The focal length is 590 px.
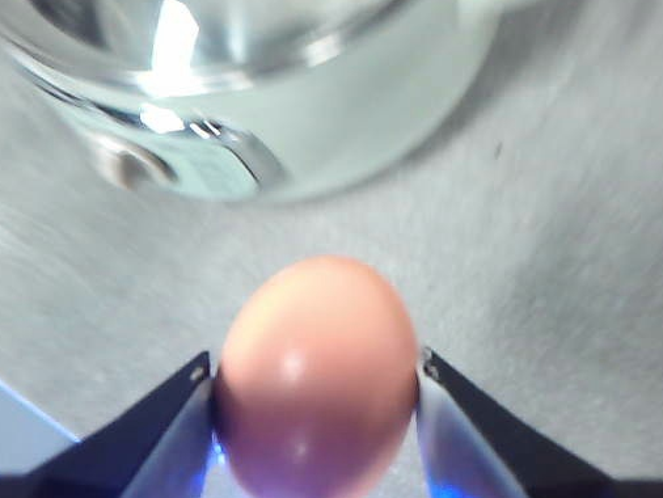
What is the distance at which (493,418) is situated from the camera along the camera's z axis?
0.330 feet

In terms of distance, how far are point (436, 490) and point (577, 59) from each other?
290 mm

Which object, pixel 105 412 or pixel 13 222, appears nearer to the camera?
pixel 105 412

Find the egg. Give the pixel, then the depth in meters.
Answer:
[317, 384], 0.110 meters

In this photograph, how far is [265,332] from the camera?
11.7cm

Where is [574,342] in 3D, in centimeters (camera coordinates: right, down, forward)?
(12.2, 4.7, 30.2)

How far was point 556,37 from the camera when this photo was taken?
0.342 meters

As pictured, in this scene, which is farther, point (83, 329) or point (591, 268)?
point (83, 329)

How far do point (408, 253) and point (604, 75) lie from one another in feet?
0.483

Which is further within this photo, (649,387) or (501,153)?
(501,153)

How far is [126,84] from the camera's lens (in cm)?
21.2

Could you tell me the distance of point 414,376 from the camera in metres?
0.125

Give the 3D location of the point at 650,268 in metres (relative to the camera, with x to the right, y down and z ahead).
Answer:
(0.162, 0.010, 0.306)

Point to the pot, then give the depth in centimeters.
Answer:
(319, 85), 21.9 centimeters

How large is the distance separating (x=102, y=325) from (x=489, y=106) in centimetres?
25.5

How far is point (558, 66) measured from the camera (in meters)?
0.338

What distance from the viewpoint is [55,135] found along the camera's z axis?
0.375m

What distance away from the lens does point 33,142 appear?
1.233ft

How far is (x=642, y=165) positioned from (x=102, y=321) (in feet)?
1.019
